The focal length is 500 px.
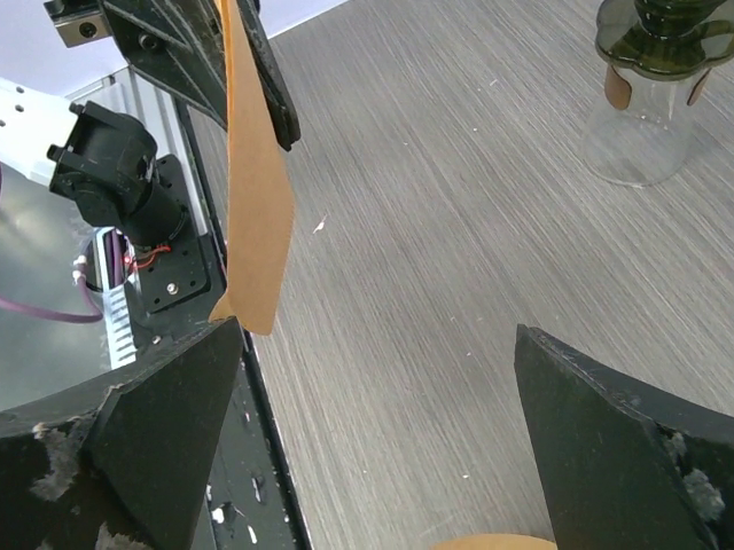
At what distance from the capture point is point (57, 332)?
1.733 feet

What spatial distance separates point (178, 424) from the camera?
0.11 metres

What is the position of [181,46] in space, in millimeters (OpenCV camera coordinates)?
(-64, -79, 172)

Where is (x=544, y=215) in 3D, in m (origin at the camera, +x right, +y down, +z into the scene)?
(0.162, -0.054, 0.448)

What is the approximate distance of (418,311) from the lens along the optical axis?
0.44m

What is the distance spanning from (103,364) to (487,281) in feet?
1.25

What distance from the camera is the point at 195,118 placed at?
62.8 cm

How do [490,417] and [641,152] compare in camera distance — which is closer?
[490,417]

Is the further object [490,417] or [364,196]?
[364,196]

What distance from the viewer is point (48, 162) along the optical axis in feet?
1.34

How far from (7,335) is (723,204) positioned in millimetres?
716

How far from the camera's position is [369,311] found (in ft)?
1.48

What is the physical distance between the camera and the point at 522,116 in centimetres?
50.4

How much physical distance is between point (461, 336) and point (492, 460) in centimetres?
10.1

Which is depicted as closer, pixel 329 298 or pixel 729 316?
pixel 729 316

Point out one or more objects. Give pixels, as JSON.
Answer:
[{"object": "glass carafe", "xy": [639, 139]}]

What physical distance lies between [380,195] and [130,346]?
0.950ft

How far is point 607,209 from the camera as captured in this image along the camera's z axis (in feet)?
1.43
